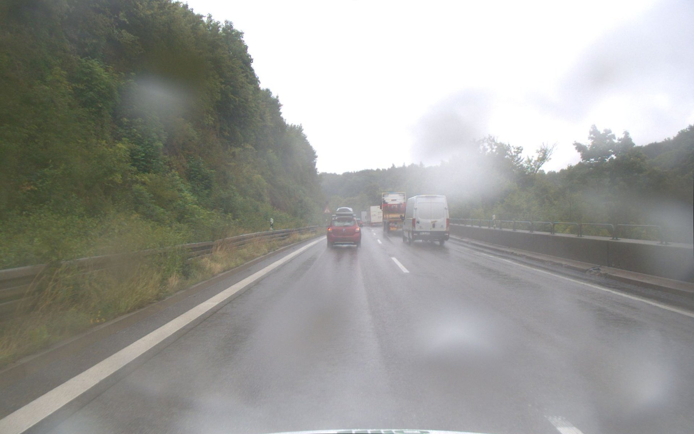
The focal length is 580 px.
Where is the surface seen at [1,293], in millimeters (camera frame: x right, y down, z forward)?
(-3980, 867, 6618)

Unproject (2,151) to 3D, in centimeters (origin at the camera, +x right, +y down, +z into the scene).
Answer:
(-793, -134, 1323)

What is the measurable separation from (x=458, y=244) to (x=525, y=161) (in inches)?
1763

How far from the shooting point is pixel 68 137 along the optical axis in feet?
57.4

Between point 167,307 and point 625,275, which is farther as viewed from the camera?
point 625,275

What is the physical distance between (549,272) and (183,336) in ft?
36.4

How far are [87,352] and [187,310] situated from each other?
2671 mm

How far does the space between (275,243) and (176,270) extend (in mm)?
16123

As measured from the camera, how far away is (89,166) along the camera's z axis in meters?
16.9

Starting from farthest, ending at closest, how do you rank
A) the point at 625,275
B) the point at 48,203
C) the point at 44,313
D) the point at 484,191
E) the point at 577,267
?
the point at 484,191
the point at 577,267
the point at 48,203
the point at 625,275
the point at 44,313

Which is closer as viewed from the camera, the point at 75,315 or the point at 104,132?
the point at 75,315

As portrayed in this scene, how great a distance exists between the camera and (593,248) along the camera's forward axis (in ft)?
55.5

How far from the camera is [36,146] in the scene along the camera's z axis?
15.3m

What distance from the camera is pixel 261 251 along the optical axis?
22.0m

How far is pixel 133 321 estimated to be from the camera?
835 cm

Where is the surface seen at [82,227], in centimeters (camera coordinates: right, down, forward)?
(-660, 32, 1427)

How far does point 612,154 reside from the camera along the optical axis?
38426 mm

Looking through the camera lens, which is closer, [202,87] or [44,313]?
[44,313]

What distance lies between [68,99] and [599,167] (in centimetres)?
3206

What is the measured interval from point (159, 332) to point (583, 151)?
34.4 metres

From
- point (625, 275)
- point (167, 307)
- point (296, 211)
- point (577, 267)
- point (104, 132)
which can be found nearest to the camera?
point (167, 307)

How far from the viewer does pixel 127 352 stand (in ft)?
21.4

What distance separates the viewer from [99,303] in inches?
312
